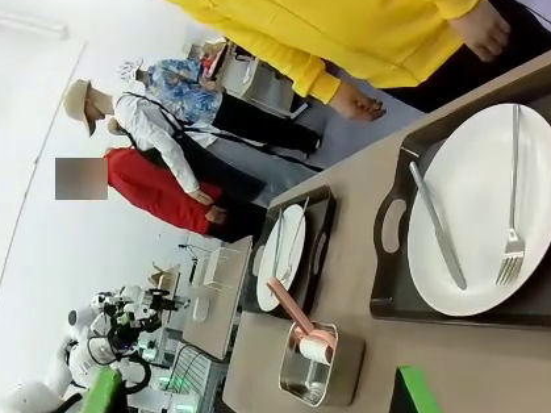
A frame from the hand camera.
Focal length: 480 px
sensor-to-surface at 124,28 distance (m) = 4.34
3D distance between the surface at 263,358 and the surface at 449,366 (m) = 0.61
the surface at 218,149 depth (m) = 2.19
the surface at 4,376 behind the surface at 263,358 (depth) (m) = 2.76
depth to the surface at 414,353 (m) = 0.58
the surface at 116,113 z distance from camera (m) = 2.05
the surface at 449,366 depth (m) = 0.51
